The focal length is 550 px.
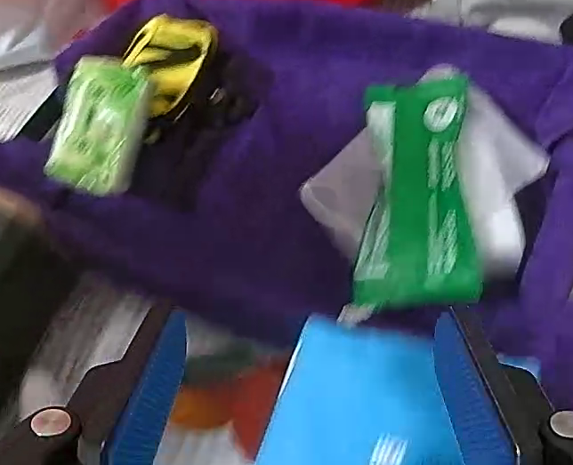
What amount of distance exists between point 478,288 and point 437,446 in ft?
0.245

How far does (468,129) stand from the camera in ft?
0.834

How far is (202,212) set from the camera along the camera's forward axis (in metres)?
0.303

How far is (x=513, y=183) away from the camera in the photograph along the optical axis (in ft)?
0.766

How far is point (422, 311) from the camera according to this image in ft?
0.724

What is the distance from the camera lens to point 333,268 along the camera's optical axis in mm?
261

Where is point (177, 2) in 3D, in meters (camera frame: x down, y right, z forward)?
(-0.171, -0.084, 0.380)

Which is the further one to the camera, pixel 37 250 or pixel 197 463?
pixel 37 250

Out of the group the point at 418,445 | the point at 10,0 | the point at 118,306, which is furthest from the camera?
the point at 10,0

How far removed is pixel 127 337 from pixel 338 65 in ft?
0.707

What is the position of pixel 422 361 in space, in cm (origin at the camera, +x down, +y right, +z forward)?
(4.5, 4.6, 18.1)

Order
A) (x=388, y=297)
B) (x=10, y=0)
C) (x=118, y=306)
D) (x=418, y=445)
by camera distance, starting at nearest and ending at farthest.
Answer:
(x=418, y=445), (x=388, y=297), (x=118, y=306), (x=10, y=0)

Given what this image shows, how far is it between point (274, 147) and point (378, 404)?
0.600 ft

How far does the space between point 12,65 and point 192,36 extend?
18.8 cm

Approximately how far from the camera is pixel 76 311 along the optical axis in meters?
0.288

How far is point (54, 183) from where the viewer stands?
32.6 centimetres

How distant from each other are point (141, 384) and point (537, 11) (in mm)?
296

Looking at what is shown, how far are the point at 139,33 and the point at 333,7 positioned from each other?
0.148 m

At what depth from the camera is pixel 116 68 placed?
11.75 inches

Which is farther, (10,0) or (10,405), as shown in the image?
(10,0)

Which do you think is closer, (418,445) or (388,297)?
(418,445)

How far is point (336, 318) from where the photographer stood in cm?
20.9

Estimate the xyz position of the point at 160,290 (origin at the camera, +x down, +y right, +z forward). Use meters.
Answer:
(0.029, -0.061, 0.263)
